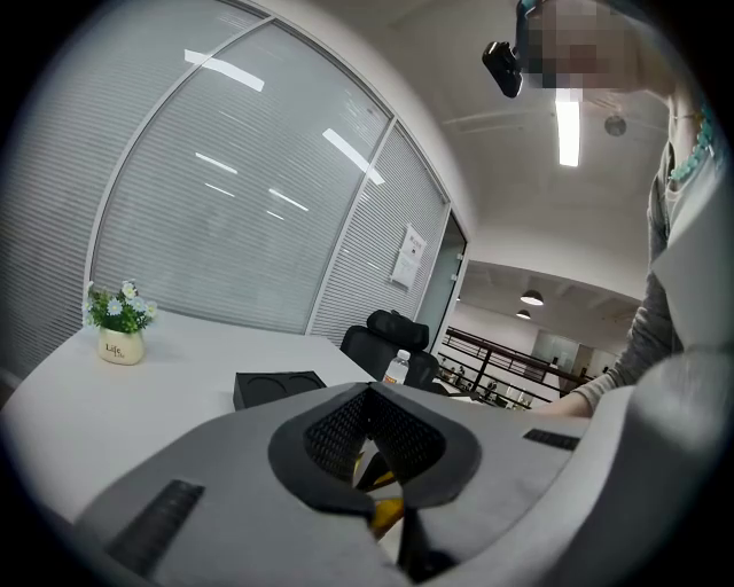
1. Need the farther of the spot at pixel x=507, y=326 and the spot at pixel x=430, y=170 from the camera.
My answer is the spot at pixel x=507, y=326.
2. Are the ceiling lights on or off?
The ceiling lights are on.
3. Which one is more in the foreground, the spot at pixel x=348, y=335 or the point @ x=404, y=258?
The spot at pixel x=348, y=335 is closer to the camera.
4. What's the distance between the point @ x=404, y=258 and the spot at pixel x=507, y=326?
Estimated: 508.3 cm.
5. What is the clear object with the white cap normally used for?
Holding a drink
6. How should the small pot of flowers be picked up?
Gently by the pot, keeping it upright
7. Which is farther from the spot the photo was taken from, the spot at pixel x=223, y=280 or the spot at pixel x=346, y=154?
The spot at pixel x=346, y=154 is the more distant one.
